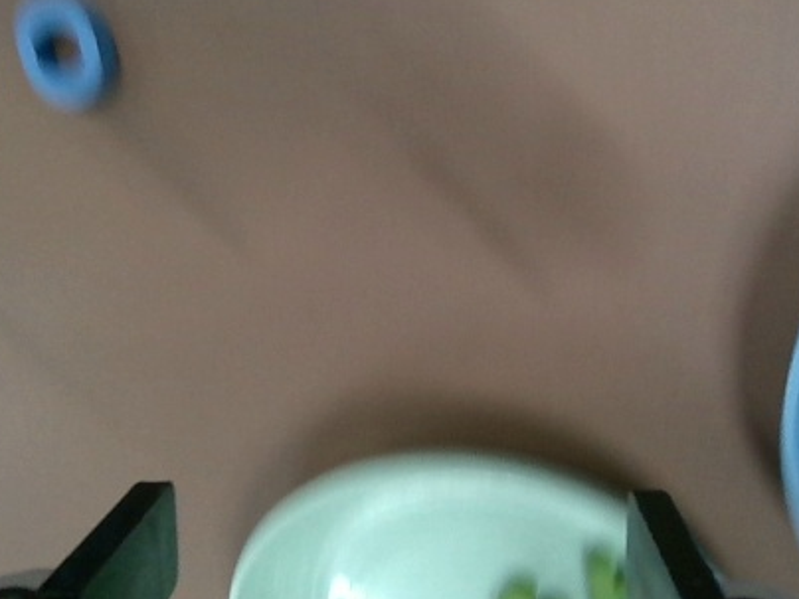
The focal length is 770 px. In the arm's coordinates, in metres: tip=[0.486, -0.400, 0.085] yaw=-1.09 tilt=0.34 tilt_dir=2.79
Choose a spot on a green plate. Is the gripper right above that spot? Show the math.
Green plate: at (372, 578)
Spot straight below the gripper: (489, 343)
Gap right in the picture ≈ -0.044 m
Gap up in the picture ≈ -0.100 m
Picture right, in the arm's axes = (cos(yaw), sin(yaw)) = (cos(-1.09), sin(-1.09)) = (0.462, -0.887)
Picture up, in the arm's axes = (-sin(yaw), cos(yaw)) = (0.887, 0.462)
Move = gap right · picture right + gap up · picture up = -0.044 · (0.462, -0.887) + (-0.100) · (0.887, 0.462) = (-0.109, -0.007) m
Goal = tip + move = (0.486, -0.400) + (-0.109, -0.007) = (0.377, -0.407) m
Distance to move = √((-0.109)² + (-0.007)²) = 0.109 m
Lined up (within 0.02 m)? 0.109 ≥ 0.02, so no
